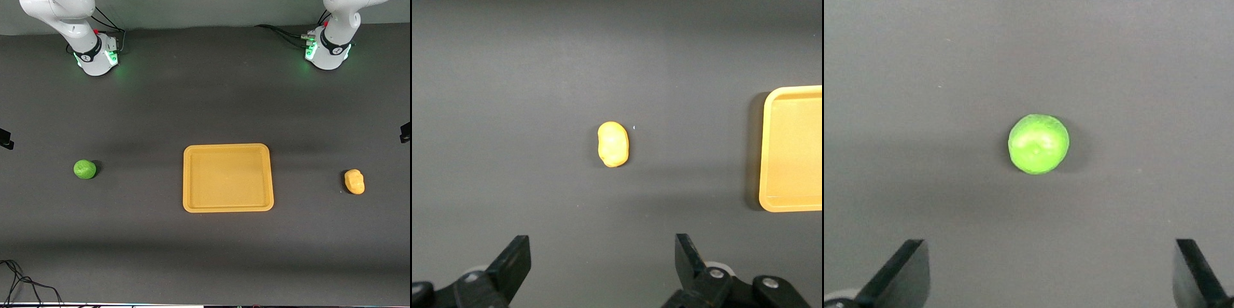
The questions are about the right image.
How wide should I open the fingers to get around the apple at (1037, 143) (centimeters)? roughly 7.6 cm
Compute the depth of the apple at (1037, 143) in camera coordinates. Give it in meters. Its depth is about 0.490 m.
